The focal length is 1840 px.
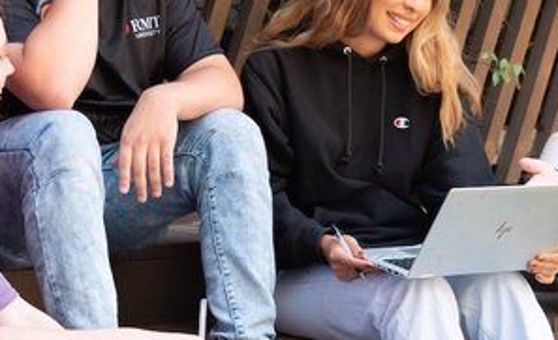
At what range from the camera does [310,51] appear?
4.34 meters

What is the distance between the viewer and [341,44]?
4.35 metres

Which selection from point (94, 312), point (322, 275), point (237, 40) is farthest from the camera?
point (237, 40)

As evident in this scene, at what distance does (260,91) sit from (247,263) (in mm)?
586

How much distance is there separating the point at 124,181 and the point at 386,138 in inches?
29.8

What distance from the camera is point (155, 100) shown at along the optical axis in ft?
12.7

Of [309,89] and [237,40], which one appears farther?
[237,40]

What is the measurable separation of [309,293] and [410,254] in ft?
0.90

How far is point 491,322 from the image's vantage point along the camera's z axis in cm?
398

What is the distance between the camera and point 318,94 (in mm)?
4303

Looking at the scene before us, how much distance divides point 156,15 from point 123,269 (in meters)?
0.59

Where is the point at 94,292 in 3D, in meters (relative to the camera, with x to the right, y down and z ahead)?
(-0.35, 0.23, 3.50)

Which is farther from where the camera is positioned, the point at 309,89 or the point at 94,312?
the point at 309,89

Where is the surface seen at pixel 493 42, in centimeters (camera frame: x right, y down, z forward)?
(67, -40, 571)

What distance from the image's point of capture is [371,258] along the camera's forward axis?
3952mm

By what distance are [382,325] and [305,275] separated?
31 centimetres

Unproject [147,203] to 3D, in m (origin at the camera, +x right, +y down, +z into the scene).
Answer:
(-0.29, 0.07, 4.03)

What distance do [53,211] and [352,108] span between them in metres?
1.01

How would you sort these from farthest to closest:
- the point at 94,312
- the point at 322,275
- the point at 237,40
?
the point at 237,40, the point at 322,275, the point at 94,312

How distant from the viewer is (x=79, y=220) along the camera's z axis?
11.5ft

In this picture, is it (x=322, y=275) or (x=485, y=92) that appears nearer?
(x=322, y=275)

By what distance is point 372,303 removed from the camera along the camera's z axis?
397 cm

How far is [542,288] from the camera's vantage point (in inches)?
196
